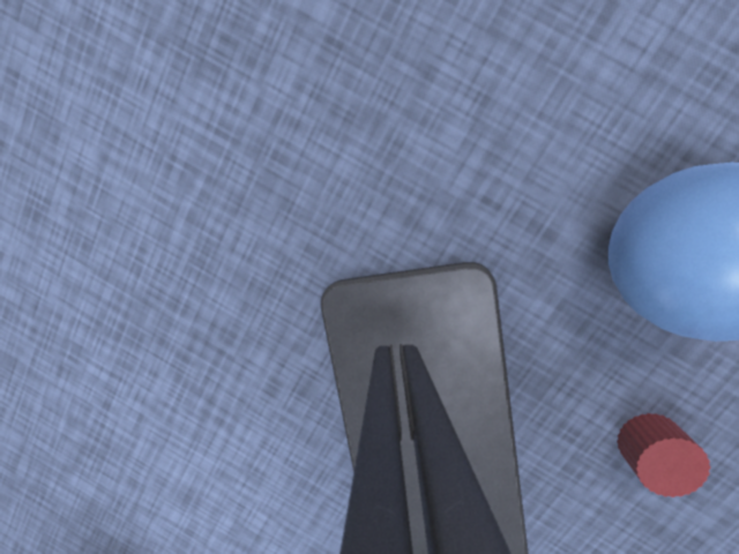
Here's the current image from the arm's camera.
(1) Compute the norm of the vector from the phone at pixel (x=455, y=362) to the ball at pixel (x=682, y=253).
A: 4 inches B: 5 inches
Solution: A
(2) Based on this photo, what's the distance between the cap at pixel (x=663, y=455) and the spot at pixel (x=295, y=436)?
A: 6 inches B: 3 inches
Solution: A
(3) Which is farther out, the ball at pixel (x=682, y=253) or the phone at pixel (x=455, y=362)?
A: the phone B: the ball
Solution: A
